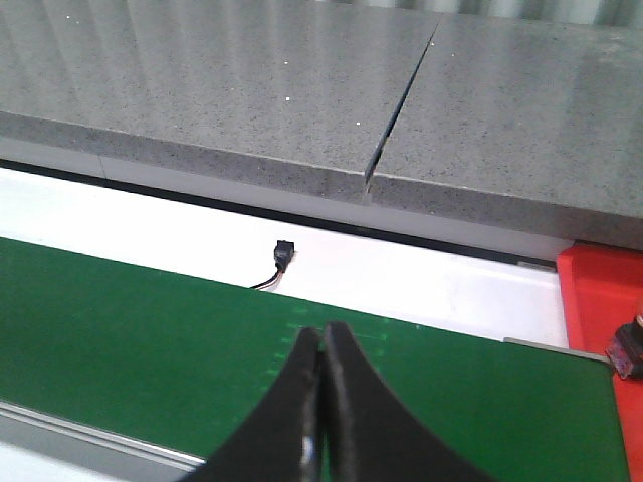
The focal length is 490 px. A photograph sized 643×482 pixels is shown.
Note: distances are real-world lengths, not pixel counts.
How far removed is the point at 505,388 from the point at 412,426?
1.039 ft

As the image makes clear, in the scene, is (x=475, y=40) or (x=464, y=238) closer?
(x=464, y=238)

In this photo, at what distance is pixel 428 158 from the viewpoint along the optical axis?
1.804 feet

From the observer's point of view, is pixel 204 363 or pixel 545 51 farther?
pixel 545 51

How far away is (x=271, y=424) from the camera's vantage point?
0.075m

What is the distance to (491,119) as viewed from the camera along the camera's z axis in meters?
0.622

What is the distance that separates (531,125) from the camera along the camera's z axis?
61.0cm

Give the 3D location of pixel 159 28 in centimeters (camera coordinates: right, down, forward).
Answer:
(-28.5, -36.0, 89.4)

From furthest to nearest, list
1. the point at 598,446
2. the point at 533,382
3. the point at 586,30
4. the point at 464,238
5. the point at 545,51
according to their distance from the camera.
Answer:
the point at 586,30
the point at 545,51
the point at 464,238
the point at 533,382
the point at 598,446

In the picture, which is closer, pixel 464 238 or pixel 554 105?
pixel 464 238

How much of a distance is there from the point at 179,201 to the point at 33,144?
0.215 m

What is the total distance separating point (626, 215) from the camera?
1.540 feet

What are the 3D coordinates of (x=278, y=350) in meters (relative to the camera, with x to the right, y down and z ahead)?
(-0.030, 0.093, 0.379)

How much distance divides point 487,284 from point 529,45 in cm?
50.2

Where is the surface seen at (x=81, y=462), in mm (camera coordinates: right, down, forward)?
(-174, 172, 368)

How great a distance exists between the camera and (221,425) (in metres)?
0.333

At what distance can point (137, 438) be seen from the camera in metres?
0.327

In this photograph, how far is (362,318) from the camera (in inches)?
15.82

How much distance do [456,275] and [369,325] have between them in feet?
0.601

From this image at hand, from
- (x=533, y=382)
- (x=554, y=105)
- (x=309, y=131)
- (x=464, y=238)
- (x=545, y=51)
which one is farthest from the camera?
(x=545, y=51)

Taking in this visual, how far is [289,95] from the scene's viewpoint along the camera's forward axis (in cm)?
67.5

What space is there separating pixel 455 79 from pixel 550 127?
0.168 meters

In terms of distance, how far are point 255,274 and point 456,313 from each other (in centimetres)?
21.6
